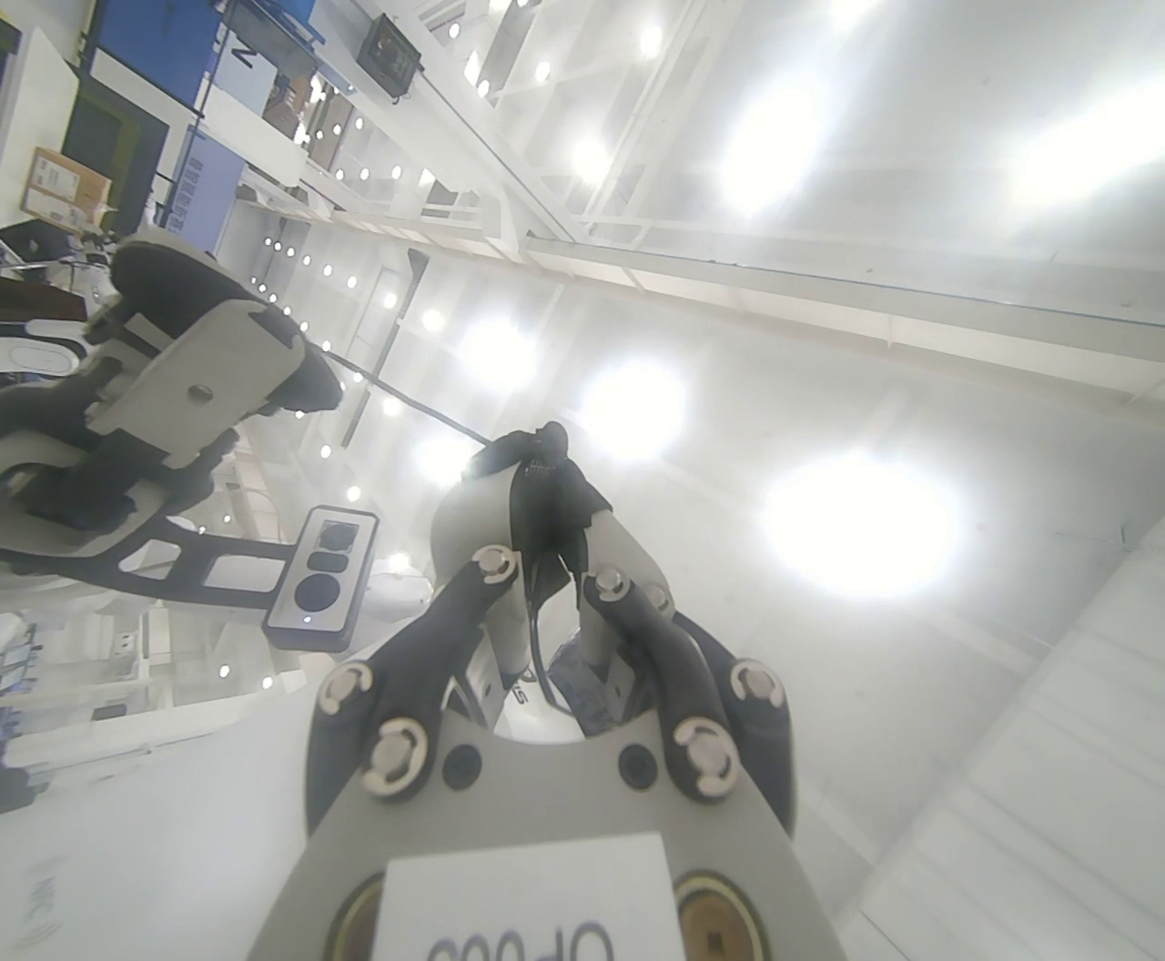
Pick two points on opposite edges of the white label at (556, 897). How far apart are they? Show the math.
True span ≈ 3.5 cm
Endpoints: (382, 897), (673, 897)
Span in pixels = 673 − 382 = 291 px
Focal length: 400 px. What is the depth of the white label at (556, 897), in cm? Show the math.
Depth = focal length × true span ÷ span in pixels = 400 × 3.5 ÷ 291 = 4.8 cm
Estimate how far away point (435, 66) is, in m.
4.178
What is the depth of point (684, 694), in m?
0.069
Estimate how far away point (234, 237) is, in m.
6.403
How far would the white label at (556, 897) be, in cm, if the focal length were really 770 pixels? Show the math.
Depth = focal length × true span ÷ span in pixels = 770 × 3.5 ÷ 291 = 9.3 cm
